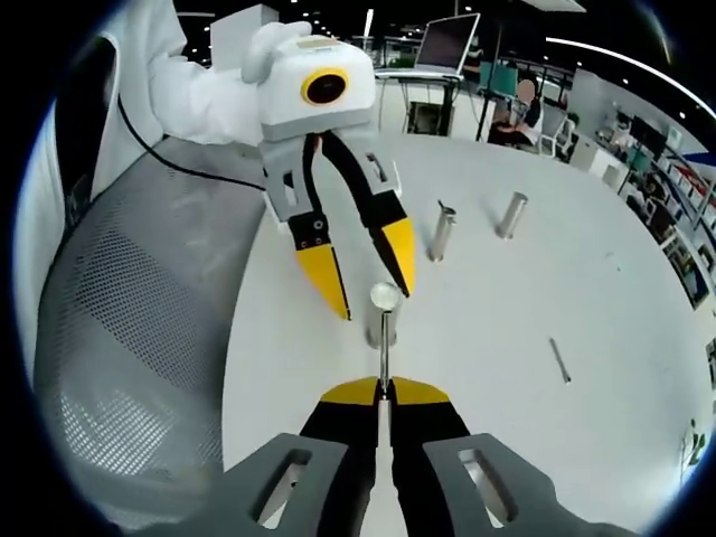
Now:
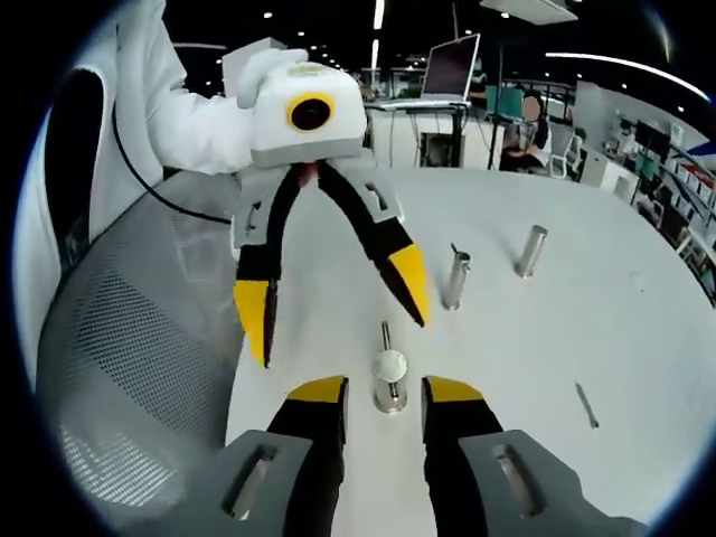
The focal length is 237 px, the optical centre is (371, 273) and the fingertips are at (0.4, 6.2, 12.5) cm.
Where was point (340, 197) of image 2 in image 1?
[342, 165]
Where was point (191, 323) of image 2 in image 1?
[187, 274]
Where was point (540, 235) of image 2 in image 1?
[521, 201]
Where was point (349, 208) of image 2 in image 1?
[349, 176]
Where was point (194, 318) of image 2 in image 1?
[189, 268]
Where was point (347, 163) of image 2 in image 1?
[350, 133]
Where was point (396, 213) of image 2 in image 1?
[394, 185]
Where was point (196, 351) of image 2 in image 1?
[191, 301]
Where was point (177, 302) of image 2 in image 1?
[173, 253]
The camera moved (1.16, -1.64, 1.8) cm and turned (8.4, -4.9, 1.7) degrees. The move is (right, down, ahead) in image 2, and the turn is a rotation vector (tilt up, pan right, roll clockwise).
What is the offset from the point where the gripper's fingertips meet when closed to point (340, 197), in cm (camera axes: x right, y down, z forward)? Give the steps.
In image 1: (342, 165)
Lens distortion: too large to triangulate
Depth: about 16.1 cm
Right of the camera: about -2.2 cm
Down from the camera: about -5.4 cm
From the fingertips = (right, down, depth) - fingertips = (-2.2, -5.4, 16.1) - (0.4, 6.2, 12.5) = (-2.6, -11.6, 3.6) cm
Would closing now pinch that exact spot? no
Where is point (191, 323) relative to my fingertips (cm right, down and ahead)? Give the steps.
In image 1: (187, 274)
Lens distortion: too large to triangulate
Depth: about 19.5 cm
Right of the camera: about -19.2 cm
Down from the camera: about 5.4 cm
From the fingertips = (right, down, depth) - fingertips = (-19.2, 5.4, 19.5) - (0.4, 6.2, 12.5) = (-19.6, -0.8, 7.0) cm
Would closing now pinch that exact spot? no
